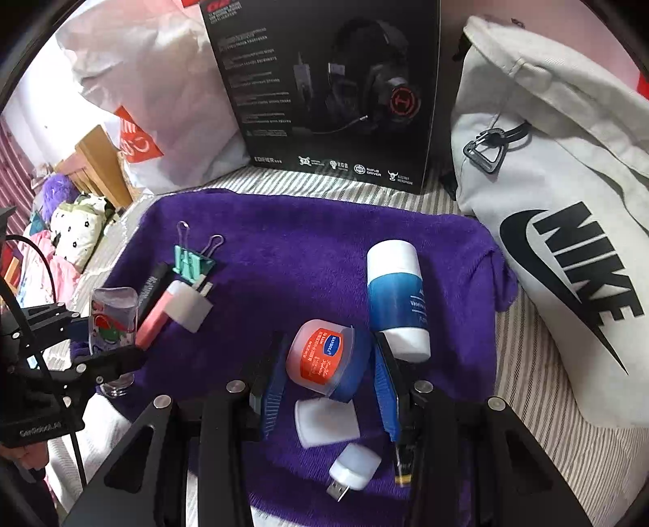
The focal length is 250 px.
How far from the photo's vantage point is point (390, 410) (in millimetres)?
76

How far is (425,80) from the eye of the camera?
13.4 cm

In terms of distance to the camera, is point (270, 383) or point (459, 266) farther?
point (459, 266)

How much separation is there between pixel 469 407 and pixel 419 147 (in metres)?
0.203

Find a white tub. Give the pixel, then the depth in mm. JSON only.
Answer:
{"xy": [326, 422], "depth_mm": 113}

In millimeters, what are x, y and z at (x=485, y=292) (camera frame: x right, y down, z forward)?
(99, 10, 137)

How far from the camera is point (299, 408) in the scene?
121mm

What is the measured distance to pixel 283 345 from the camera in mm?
109

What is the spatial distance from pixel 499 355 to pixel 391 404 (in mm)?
125

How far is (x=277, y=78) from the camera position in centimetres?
17.2

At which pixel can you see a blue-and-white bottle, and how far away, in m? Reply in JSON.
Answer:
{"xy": [398, 295], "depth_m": 0.139}

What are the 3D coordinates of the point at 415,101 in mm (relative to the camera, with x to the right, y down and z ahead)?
(68, -138, 153)

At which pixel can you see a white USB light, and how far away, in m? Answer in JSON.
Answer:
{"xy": [353, 465], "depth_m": 0.103}

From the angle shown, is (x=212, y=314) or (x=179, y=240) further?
(x=179, y=240)

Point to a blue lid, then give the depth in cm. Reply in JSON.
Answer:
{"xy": [354, 368], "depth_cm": 10.3}

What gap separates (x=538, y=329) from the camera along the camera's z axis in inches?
5.83

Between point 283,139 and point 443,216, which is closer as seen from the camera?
point 443,216

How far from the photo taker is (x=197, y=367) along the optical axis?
16.2 cm

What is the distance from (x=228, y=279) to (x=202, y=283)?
0.027 m

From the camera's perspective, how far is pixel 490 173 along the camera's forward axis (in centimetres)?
14.6
